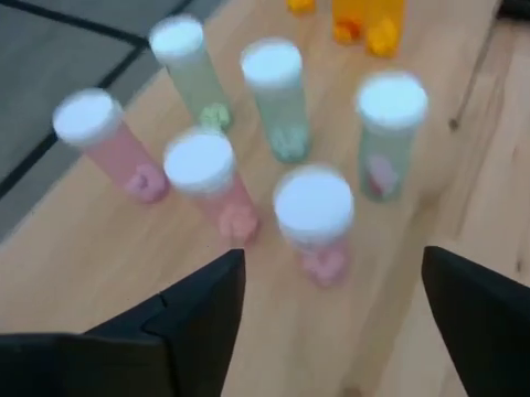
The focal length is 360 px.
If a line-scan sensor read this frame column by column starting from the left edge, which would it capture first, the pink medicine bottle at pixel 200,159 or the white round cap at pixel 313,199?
the pink medicine bottle
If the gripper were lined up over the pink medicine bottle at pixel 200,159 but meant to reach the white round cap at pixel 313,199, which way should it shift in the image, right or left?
right
